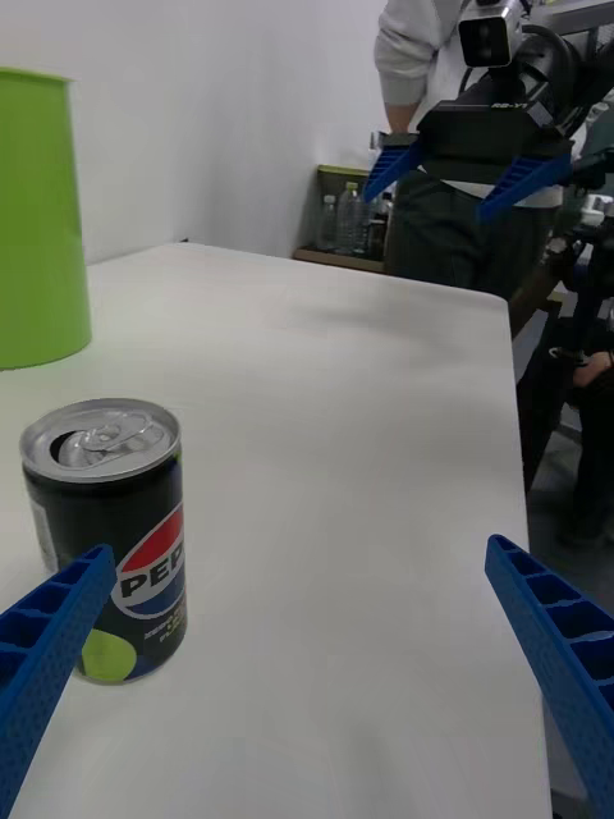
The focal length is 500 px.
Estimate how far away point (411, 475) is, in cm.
34.3
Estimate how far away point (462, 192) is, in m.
1.024
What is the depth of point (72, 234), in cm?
43.1
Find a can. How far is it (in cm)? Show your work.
Position in the image: (122, 476)
Endpoints: (39, 543), (183, 538)
Apparent span = sqrt((183 - 39)^2 + (543 - 538)^2) = 144 px
Physical span: about 4.9 cm
Depth = focal length * physical span / apparent span = 500 * 4.9 / 144 = 17.0 cm
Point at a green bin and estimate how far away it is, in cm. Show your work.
Position in the image: (44, 288)
Endpoints: (45, 76), (45, 361)
Apparent span = 361 - 76 = 285 px
Physical span: about 21.9 cm
Depth = focal length * physical span / apparent span = 500 * 21.9 / 285 = 38.4 cm
